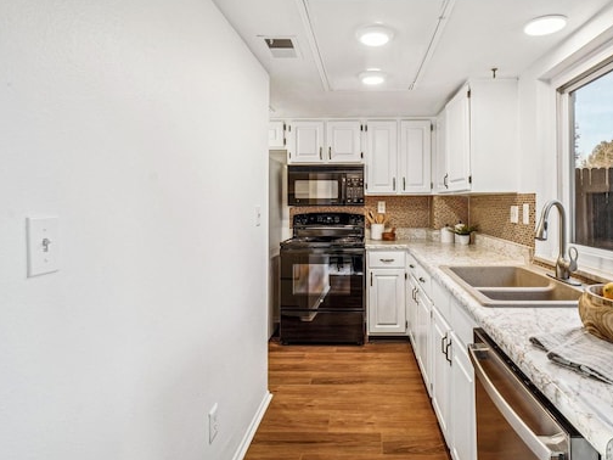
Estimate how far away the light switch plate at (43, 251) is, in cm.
68.4
